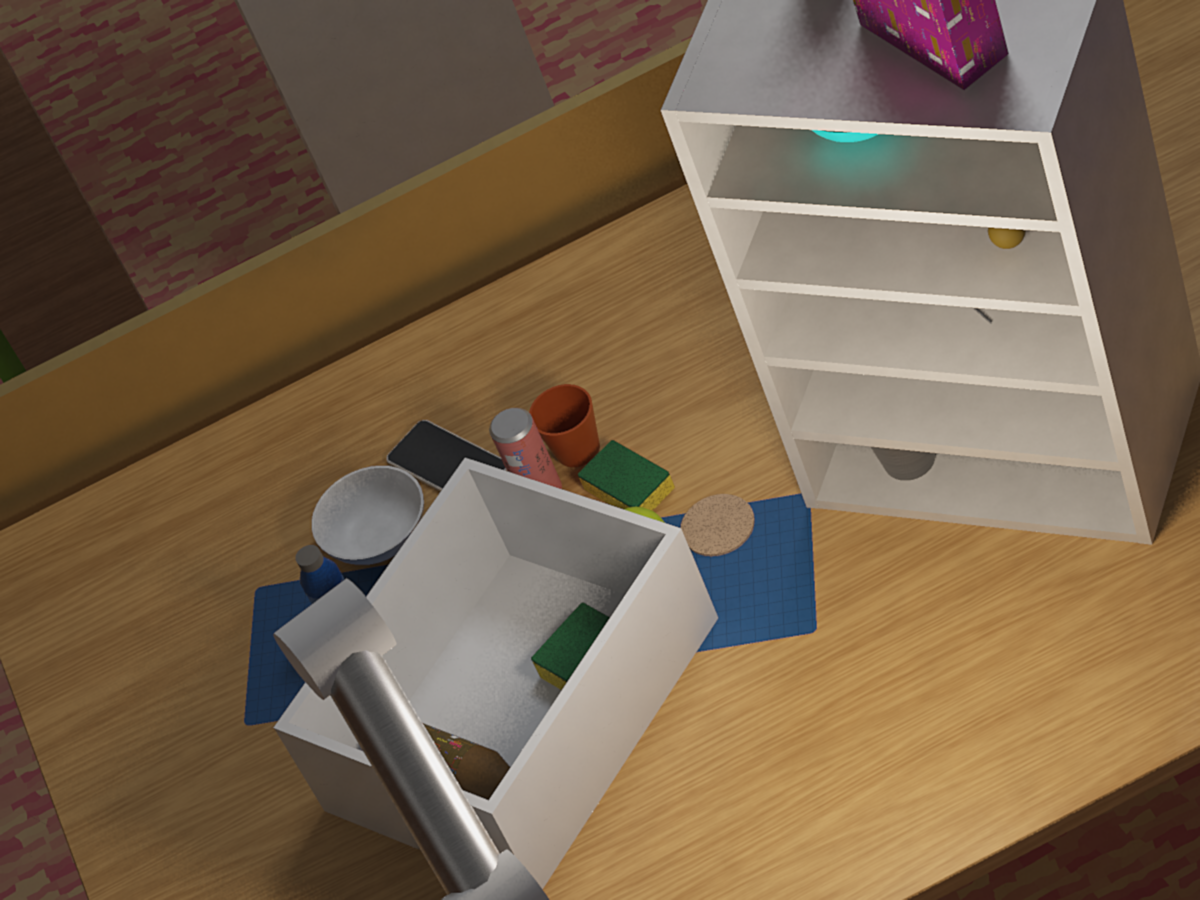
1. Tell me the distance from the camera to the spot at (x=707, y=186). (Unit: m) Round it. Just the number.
3.5
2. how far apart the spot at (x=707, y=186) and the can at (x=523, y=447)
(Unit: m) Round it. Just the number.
0.5
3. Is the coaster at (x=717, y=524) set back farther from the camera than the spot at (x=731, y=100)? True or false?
true
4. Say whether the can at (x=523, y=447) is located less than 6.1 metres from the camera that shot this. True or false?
true
